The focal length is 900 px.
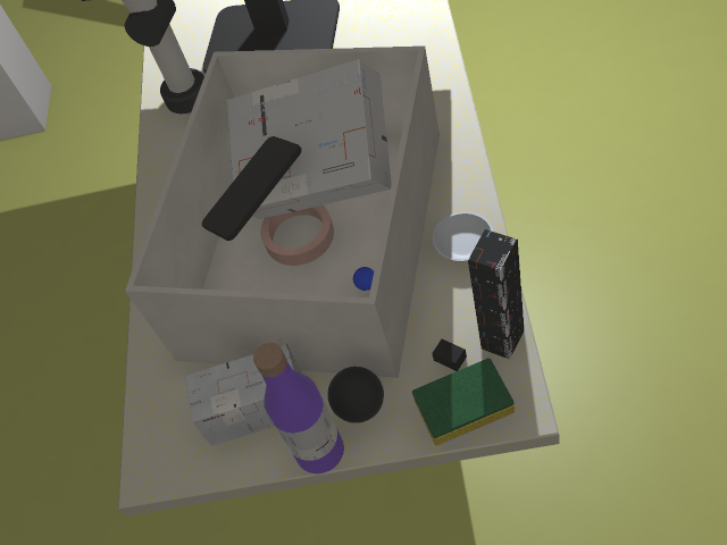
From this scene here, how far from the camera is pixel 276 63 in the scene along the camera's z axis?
124.1cm

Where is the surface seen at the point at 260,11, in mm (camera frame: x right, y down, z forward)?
(-169, -428, 1472)

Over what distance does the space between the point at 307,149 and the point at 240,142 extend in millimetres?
109

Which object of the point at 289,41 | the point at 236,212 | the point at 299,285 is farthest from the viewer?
the point at 289,41

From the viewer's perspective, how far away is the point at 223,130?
1.279 m

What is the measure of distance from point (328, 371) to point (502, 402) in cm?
22.4

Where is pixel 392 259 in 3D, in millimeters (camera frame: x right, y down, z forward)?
(34, -15, 1044)

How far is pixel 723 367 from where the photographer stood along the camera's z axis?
1.988 m

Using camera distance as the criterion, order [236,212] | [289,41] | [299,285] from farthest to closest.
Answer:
[289,41] > [299,285] > [236,212]

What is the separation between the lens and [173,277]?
3.753 feet

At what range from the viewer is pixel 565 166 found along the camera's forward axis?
2.381 meters

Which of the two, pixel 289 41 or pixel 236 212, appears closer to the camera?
pixel 236 212

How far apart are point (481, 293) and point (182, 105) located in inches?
26.23

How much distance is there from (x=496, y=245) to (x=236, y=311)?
12.10 inches

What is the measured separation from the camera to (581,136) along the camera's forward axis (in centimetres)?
242.7

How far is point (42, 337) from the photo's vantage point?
237.6 centimetres

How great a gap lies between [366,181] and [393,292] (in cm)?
15.5

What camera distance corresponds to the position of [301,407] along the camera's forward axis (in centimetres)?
93.3

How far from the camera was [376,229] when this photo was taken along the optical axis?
4.057 ft

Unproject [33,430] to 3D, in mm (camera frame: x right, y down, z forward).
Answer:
(-824, 396, 2216)

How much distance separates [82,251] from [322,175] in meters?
1.565
